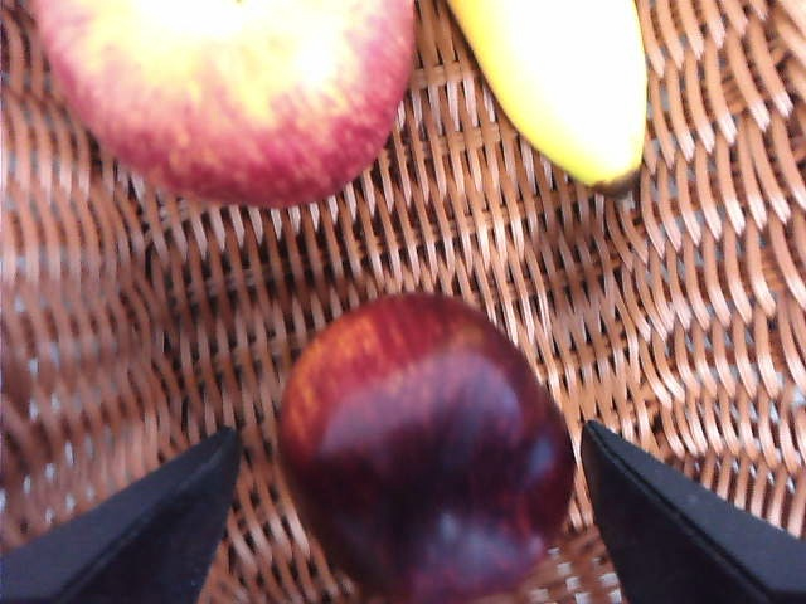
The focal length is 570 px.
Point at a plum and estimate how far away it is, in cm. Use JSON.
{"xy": [421, 439], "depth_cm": 10.0}
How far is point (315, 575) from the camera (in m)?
0.16
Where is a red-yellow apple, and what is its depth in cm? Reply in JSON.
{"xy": [227, 88], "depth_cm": 9.4}
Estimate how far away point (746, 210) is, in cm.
13.3
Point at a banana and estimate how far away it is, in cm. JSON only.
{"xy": [554, 76], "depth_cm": 13.0}
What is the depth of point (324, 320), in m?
0.16
